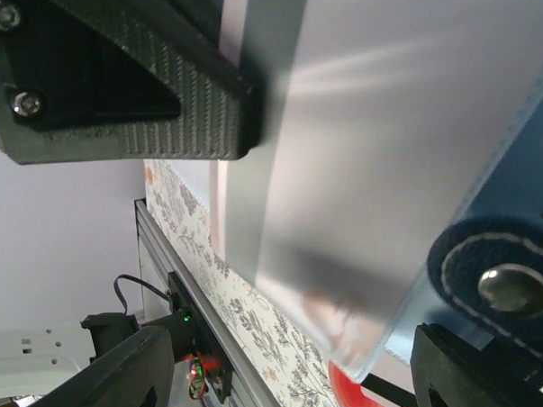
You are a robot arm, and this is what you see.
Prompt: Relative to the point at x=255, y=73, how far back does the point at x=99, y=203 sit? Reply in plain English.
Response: About 63.1 centimetres.

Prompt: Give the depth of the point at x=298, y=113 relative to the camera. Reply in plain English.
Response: Estimated at 7.2 centimetres.

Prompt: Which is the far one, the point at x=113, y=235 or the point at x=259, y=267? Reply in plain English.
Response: The point at x=113, y=235 is farther.

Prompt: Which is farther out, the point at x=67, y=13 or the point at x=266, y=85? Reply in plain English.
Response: The farther one is the point at x=67, y=13.

